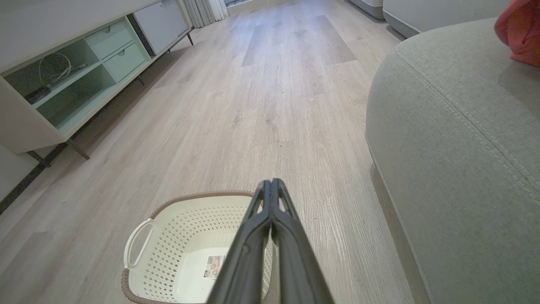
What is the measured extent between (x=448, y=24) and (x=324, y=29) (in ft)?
3.753

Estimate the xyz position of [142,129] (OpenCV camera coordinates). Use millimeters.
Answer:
(-754, -131, 1243)

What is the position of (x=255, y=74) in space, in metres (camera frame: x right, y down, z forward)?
(-0.091, -0.529, 1.424)

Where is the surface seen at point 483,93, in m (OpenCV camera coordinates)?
(0.248, -0.068, 0.234)

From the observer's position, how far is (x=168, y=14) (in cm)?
204.6

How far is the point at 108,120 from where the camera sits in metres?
1.519

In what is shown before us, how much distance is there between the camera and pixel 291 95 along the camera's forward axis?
108.4cm

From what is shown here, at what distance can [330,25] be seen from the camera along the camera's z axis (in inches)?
70.24

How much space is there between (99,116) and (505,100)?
84.34 inches

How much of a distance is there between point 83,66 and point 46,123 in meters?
0.537

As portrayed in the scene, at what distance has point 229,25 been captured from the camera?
114.74 inches

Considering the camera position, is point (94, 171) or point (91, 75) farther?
point (91, 75)

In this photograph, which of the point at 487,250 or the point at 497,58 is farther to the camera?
the point at 497,58

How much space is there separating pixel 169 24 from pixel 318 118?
6.519 ft

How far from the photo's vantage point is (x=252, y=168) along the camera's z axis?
772mm

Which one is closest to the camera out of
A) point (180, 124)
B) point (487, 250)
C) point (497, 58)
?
point (487, 250)

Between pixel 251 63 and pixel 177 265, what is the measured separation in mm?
1444

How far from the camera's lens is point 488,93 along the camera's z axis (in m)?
0.229

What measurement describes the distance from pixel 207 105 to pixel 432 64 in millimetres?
1132

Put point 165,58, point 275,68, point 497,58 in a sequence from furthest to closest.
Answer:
point 165,58
point 275,68
point 497,58

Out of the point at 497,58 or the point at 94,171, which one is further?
the point at 94,171

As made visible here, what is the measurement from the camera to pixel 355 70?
3.638 ft

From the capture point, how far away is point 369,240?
1.620 ft
